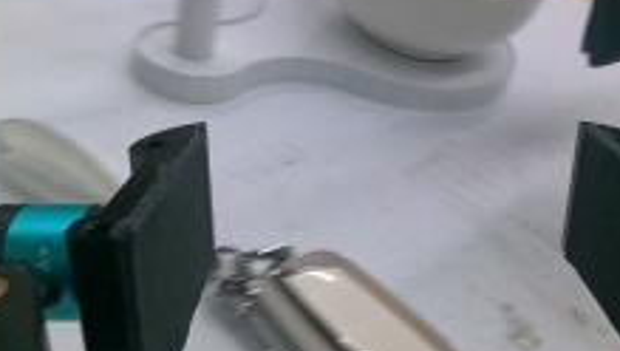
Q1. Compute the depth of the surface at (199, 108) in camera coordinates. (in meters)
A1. 0.297 metres

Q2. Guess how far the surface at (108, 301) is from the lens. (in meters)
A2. 0.077 metres

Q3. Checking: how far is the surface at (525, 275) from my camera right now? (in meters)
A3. 0.254 metres

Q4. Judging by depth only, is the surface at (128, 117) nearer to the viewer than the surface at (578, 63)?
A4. yes

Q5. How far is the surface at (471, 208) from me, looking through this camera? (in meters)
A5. 0.282 metres

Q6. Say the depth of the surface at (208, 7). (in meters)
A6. 0.292 metres

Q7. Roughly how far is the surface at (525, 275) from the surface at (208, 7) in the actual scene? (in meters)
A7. 0.188 metres

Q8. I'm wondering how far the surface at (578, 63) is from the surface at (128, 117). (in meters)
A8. 0.329 metres

